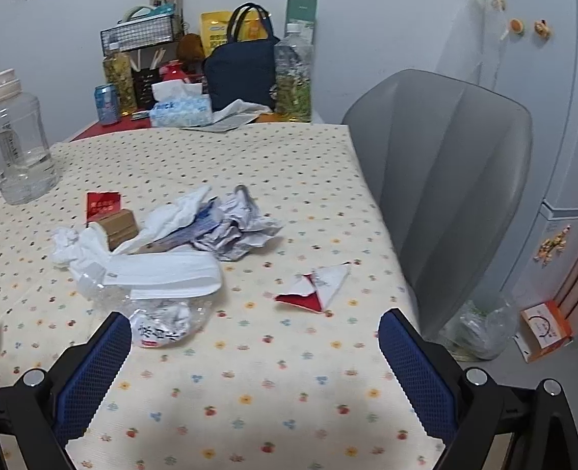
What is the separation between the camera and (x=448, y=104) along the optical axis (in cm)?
59.1

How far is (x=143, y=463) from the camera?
0.144m

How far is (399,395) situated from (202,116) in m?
0.635

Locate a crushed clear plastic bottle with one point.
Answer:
[162, 322]

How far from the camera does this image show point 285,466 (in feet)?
0.510

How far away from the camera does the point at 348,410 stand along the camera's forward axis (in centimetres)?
18.9

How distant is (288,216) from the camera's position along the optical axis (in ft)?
1.227

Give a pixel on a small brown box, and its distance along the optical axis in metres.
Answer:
(119, 225), 0.300 metres

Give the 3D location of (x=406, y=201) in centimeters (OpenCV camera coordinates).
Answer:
(27.7, -7.7, 69.8)

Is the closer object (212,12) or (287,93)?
(287,93)

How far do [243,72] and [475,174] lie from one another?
22.47 inches

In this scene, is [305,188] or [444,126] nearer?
[305,188]

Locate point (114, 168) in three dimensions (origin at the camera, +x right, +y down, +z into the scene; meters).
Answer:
(-0.299, -0.114, 0.473)

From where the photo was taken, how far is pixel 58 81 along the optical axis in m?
0.891

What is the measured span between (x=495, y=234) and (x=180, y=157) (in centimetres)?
55.9

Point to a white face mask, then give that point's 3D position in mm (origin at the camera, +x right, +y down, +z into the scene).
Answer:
(167, 276), at (-94, 33, 230)

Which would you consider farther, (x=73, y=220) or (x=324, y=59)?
(x=324, y=59)

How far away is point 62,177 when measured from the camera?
0.459m

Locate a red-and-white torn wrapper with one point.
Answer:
(315, 289)

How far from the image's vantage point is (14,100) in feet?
1.030

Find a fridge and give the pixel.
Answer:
(575, 87)

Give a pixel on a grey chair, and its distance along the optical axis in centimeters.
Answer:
(447, 174), 59.2 centimeters

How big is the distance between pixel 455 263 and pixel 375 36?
848mm
